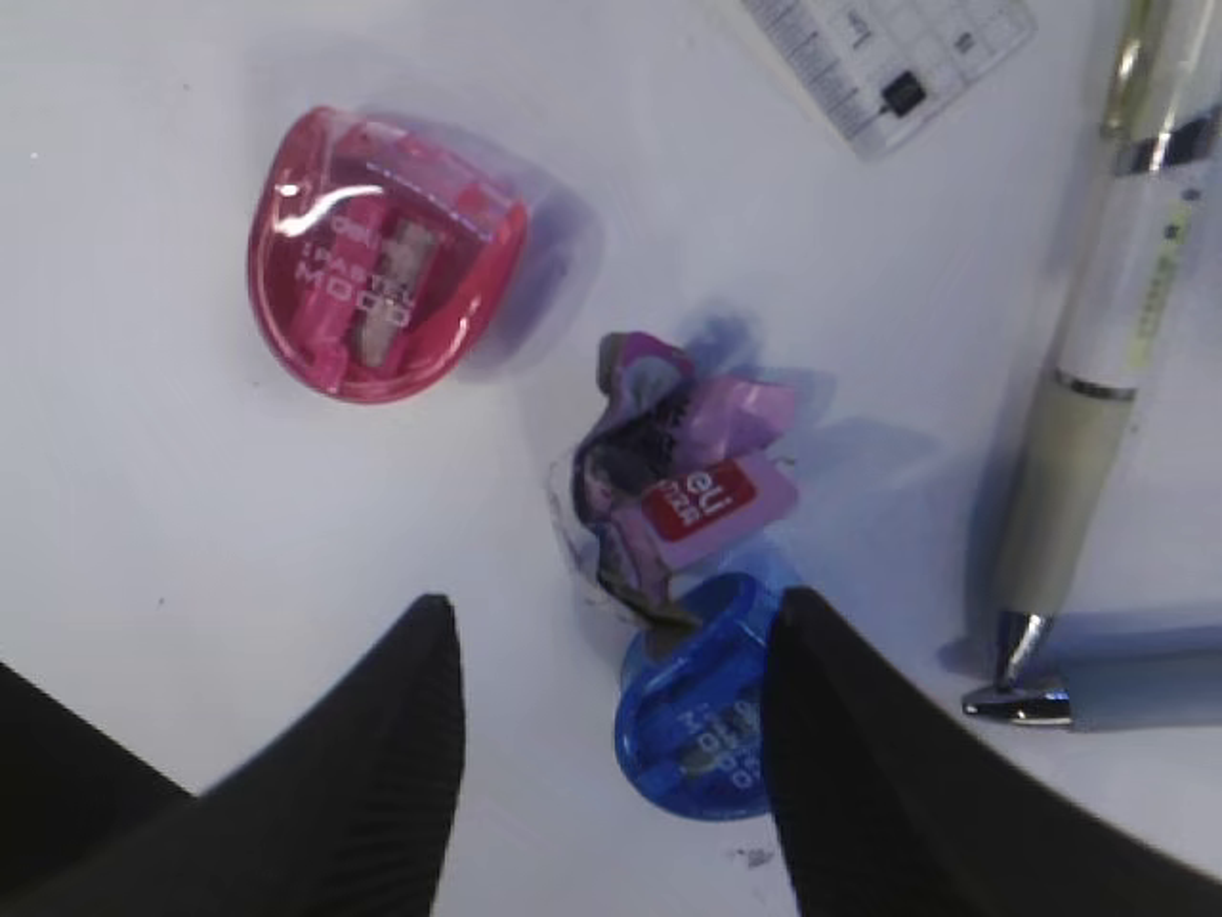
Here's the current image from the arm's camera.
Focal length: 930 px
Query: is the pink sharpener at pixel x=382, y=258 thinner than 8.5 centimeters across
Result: Yes
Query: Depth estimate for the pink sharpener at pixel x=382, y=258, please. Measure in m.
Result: 0.138 meters
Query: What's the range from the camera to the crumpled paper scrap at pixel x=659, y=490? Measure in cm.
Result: 13.5 centimeters
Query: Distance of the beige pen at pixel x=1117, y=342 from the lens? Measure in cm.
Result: 13.9 centimeters
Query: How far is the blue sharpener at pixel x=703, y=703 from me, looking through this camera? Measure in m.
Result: 0.156 meters
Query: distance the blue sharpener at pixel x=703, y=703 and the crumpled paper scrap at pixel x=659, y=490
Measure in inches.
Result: 1.7 inches
